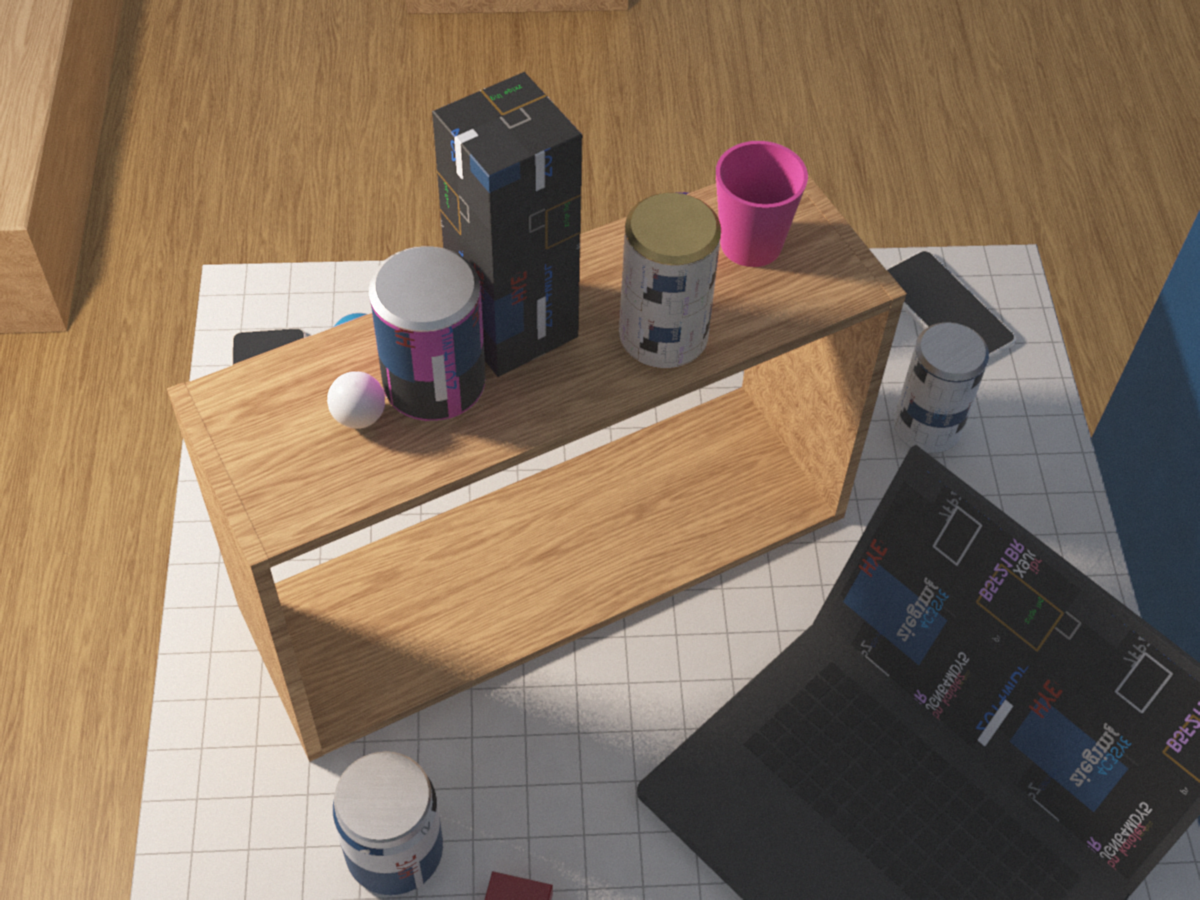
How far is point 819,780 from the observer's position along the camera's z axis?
1319 millimetres

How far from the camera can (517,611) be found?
1.402 meters

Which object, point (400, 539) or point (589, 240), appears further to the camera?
point (400, 539)

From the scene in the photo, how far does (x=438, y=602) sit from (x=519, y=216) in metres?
0.469

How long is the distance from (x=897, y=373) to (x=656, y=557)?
0.329 meters

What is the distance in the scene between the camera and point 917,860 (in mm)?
1281

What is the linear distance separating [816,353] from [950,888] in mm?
450

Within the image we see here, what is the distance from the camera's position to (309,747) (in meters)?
1.311

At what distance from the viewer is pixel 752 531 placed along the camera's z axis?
145.5 centimetres

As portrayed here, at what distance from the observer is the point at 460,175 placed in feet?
3.410

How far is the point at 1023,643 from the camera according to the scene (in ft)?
4.155

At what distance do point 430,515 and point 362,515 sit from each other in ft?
1.233

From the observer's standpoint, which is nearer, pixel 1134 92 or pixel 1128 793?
pixel 1128 793

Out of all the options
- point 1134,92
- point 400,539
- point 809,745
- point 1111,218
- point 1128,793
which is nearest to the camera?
point 1128,793

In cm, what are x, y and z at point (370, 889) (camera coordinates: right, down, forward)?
(-18.0, 34.5, 126.0)

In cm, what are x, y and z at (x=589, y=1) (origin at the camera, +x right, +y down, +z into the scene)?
(-1.9, -82.0, 293.9)

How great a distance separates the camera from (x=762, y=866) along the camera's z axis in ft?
4.188

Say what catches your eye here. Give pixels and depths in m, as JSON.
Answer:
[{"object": "box", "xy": [514, 214], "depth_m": 1.040}, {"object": "can", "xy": [429, 332], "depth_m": 1.056}]
